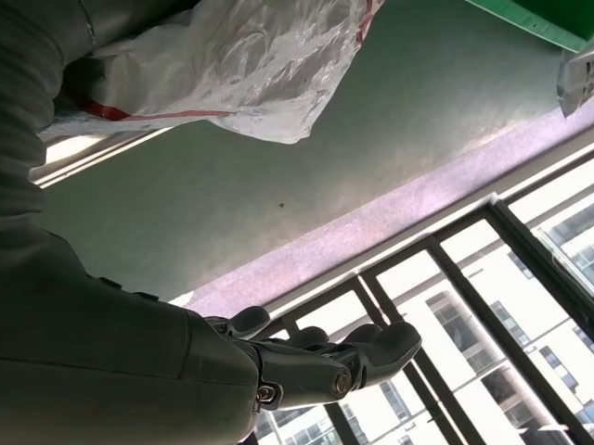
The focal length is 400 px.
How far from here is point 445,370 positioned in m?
2.801

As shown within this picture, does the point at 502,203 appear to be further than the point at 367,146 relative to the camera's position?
Yes

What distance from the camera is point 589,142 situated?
3.237 metres

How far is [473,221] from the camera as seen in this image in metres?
3.365

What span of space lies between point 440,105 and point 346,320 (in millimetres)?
2571

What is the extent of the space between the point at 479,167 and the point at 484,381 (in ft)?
5.061

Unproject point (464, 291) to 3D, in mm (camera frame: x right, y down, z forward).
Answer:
(1306, 539, 3048)

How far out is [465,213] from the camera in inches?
129.93

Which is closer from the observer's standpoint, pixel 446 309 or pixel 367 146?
pixel 367 146

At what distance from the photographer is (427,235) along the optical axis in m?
3.276

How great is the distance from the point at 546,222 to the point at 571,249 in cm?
30.6

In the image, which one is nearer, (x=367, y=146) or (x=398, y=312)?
(x=367, y=146)

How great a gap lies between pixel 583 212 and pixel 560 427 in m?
1.858

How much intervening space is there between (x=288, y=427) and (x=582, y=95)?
111.67 inches

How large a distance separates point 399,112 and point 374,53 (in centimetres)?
13.8

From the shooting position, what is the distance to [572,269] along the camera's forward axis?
314.3 centimetres

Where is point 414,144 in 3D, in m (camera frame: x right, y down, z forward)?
(0.205, -0.137, 0.691)

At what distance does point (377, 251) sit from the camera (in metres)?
3.061

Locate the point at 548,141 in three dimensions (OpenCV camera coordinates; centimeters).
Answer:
(202.4, -65.3, 311.1)

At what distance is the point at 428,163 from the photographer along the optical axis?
768 mm

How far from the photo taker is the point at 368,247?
305.8cm
